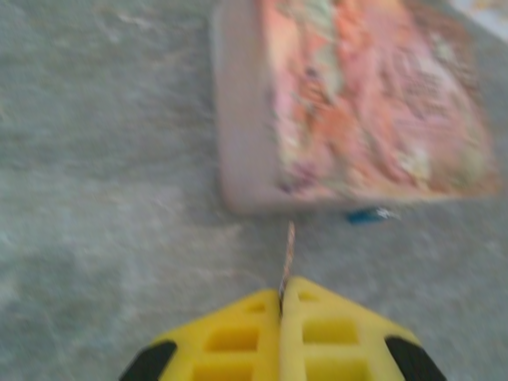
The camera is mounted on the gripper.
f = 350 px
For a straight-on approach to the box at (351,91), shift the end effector 0.05 meters to the right and 0.02 meters up.
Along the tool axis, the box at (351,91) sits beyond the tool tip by 0.16 meters.
